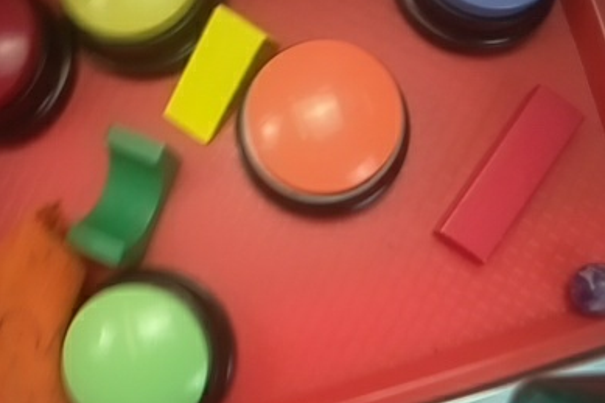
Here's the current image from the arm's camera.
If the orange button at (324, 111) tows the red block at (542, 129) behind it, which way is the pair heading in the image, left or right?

Left

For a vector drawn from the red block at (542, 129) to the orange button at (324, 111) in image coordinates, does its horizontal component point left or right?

Left

